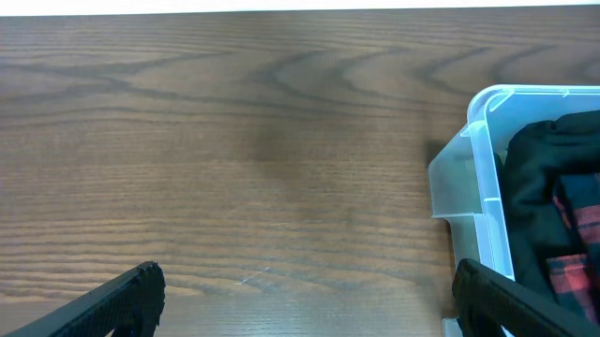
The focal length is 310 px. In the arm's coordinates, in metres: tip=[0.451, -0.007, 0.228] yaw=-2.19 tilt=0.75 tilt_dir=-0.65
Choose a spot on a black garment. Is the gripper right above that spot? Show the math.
Black garment: at (555, 146)
Where the gripper would land: (293, 265)
Offset right in the image ≈ 0.221 m
Offset up in the image ≈ 0.100 m
Image right, in the arm's axes = (cos(yaw), sin(yaw)) = (cos(-2.19), sin(-2.19)) = (-0.580, -0.814)
Image up, in the arm's axes = (-sin(yaw), cos(yaw)) = (0.814, -0.580)
Move = offset right · image right + offset up · image up = 0.221 · (-0.580, -0.814) + 0.100 · (0.814, -0.580) = (-0.047, -0.238) m
Goal = tip + move = (0.451, -0.007) + (-0.047, -0.238) = (0.404, -0.245) m
Length of the move = √((-0.047)² + (-0.238)²) = 0.243 m
Lined up (within 0.02 m)? 0.243 ≥ 0.02, so no
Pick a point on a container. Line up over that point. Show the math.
Container: at (507, 107)
Where the gripper would land: (293, 265)
Offset right in the image ≈ 0.166 m
Offset up in the image ≈ 0.122 m
Image right, in the arm's axes = (cos(yaw), sin(yaw)) = (cos(-2.19), sin(-2.19)) = (-0.580, -0.814)
Image up, in the arm's axes = (-sin(yaw), cos(yaw)) = (0.814, -0.580)
Move = offset right · image right + offset up · image up = 0.166 · (-0.580, -0.814) + 0.122 · (0.814, -0.580) = (0.003, -0.206) m
Goal = tip + move = (0.451, -0.007) + (0.003, -0.206) = (0.454, -0.213) m
Length of the move = √(0.003² + (-0.206)²) = 0.206 m
Lined up to begin with (within 0.02 m)? 0.206 ≥ 0.02, so no
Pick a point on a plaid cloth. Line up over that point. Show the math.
Plaid cloth: at (574, 268)
Where the gripper would land: (293, 265)
Offset right in the image ≈ 0.203 m
Offset up in the image ≈ 0.001 m
Image right, in the arm's axes = (cos(yaw), sin(yaw)) = (cos(-2.19), sin(-2.19)) = (-0.580, -0.814)
Image up, in the arm's axes = (-sin(yaw), cos(yaw)) = (0.814, -0.580)
Move = offset right · image right + offset up · image up = 0.203 · (-0.580, -0.814) + 0.001 · (0.814, -0.580) = (-0.117, -0.166) m
Goal = tip + move = (0.451, -0.007) + (-0.117, -0.166) = (0.334, -0.173) m
Length of the move = √((-0.117)² + (-0.166)²) = 0.203 m
Lined up to begin with (within 0.02 m)? 0.203 ≥ 0.02, so no
